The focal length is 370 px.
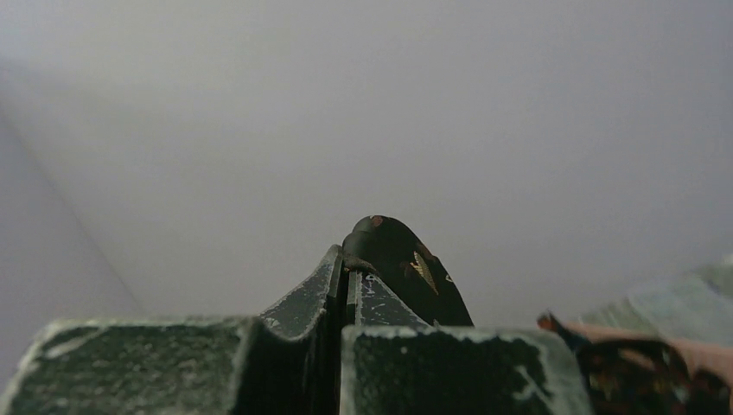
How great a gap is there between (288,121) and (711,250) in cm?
93.7

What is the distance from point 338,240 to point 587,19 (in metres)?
0.577

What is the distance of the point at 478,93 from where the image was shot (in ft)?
2.130

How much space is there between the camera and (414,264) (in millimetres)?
128

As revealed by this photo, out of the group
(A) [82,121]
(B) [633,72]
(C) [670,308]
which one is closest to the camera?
(A) [82,121]

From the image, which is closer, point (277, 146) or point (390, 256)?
point (390, 256)

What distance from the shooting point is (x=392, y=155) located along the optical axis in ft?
2.183

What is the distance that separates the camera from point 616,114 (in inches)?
27.24

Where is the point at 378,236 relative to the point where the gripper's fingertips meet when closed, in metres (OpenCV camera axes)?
(0.010, -0.008, -0.023)

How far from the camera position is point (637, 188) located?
744mm

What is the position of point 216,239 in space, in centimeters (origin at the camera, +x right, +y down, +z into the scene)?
(-27.0, 5.3, 67.5)

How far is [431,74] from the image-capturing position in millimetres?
627

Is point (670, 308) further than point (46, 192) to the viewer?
Yes

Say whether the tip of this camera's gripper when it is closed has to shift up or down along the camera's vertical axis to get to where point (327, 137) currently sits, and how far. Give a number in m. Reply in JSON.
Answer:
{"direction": "up", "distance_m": 0.141}

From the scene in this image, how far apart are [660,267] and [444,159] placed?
56.2cm

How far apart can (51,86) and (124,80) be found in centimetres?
10.5

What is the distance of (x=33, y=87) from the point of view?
0.557 meters

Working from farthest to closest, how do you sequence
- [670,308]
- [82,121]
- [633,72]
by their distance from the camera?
1. [670,308]
2. [633,72]
3. [82,121]

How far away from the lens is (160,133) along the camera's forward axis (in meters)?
0.605

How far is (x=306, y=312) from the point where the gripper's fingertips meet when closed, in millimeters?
68

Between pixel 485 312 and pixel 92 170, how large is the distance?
0.782 m

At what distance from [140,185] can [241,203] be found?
168 millimetres

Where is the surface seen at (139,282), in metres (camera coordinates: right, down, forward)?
(-0.416, 0.133, 0.681)

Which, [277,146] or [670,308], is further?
[670,308]

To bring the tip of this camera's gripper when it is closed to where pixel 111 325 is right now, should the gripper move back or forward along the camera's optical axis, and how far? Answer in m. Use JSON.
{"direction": "back", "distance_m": 0.116}

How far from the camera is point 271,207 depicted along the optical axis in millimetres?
670

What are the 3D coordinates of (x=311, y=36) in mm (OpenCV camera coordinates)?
(-85, -272, 583)
